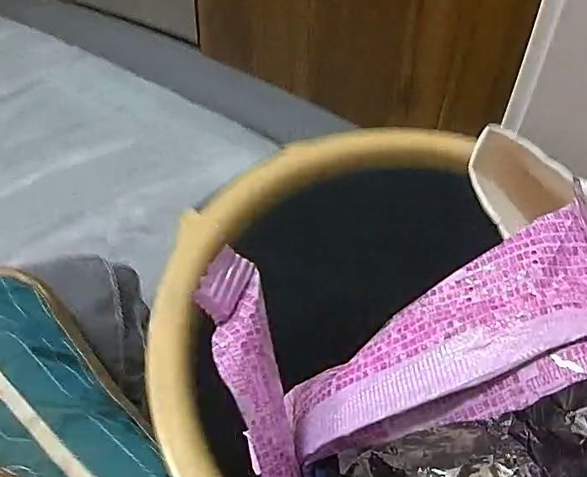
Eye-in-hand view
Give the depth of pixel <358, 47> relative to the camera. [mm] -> Around 494 millimeters.
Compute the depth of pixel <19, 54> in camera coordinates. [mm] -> Around 911 millimeters.
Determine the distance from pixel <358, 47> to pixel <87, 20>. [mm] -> Around 569 millimeters.
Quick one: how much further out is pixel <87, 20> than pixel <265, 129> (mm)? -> Around 135 millimeters.
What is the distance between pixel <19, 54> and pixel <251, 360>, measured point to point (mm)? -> Around 1074 millimeters.
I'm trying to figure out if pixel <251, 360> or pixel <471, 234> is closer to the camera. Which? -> Pixel <251, 360>.
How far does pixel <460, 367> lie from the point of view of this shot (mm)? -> Around 88 millimeters.
